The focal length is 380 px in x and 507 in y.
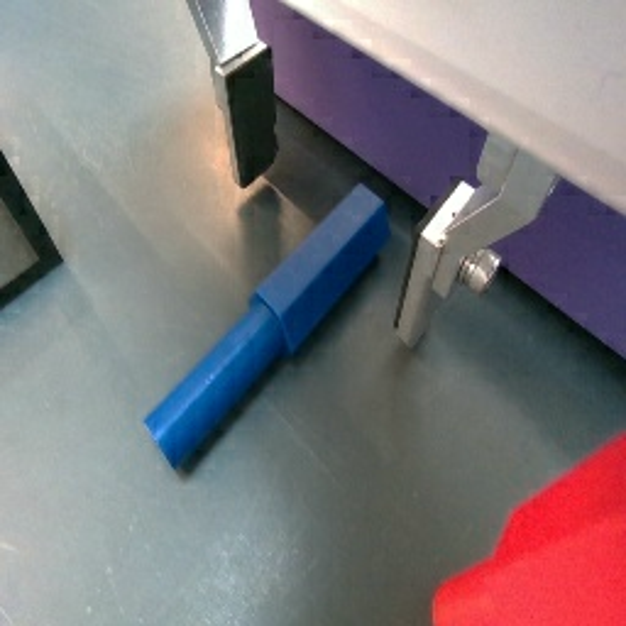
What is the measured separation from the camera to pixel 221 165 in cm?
18.2

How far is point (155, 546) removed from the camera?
0.11 m

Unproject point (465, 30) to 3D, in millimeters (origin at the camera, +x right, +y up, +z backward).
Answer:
(27, 35, -63)

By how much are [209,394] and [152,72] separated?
6.68 inches

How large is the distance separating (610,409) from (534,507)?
3.70 inches

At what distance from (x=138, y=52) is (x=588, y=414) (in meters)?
0.26

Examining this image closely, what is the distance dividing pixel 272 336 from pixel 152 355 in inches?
1.83

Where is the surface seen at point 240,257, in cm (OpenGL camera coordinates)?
(-2.7, 1.7, -15.7)

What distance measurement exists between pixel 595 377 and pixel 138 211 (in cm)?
18.8

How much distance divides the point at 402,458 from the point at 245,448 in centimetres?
5.0

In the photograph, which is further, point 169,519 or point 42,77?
point 42,77

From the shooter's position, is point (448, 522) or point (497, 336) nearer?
point (448, 522)

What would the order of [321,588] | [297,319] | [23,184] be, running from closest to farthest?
[321,588]
[297,319]
[23,184]

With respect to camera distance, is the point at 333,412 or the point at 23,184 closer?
the point at 333,412

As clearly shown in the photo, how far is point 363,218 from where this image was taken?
139 millimetres

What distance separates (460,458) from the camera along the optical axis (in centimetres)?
12.2

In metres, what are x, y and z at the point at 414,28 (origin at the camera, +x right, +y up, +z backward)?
(0.020, 0.039, -0.070)

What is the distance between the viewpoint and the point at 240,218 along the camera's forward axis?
0.17 metres

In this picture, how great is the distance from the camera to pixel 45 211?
167 mm

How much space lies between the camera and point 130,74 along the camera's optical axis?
0.21 meters

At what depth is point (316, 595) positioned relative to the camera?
10.5 centimetres

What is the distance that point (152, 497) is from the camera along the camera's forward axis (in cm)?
11.5

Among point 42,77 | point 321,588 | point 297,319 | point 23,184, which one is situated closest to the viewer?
point 321,588
